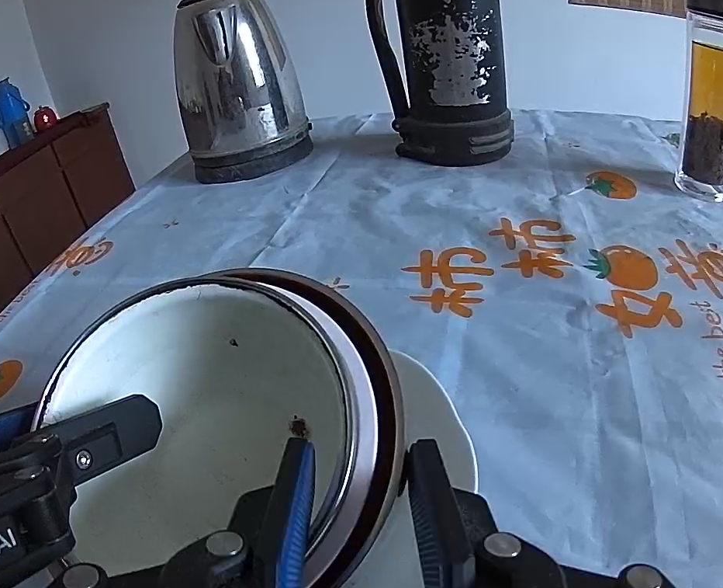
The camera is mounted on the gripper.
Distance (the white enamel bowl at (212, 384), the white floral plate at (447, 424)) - 9.0 centimeters
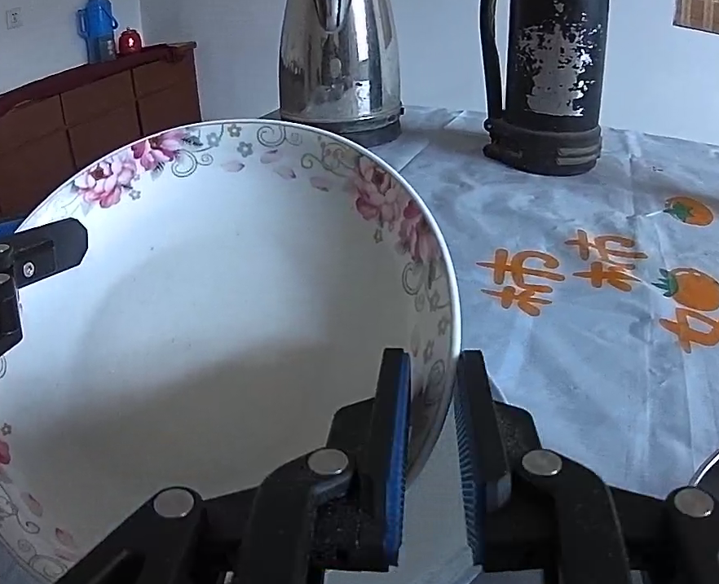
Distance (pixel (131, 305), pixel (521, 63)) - 43.9 centimeters
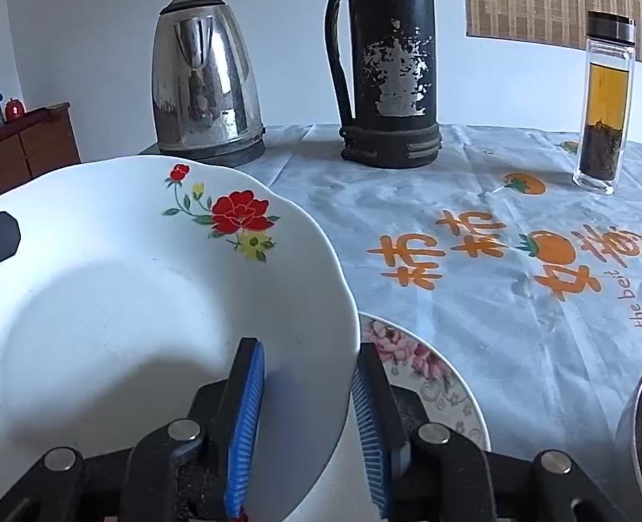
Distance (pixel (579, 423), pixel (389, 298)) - 15.4 centimeters
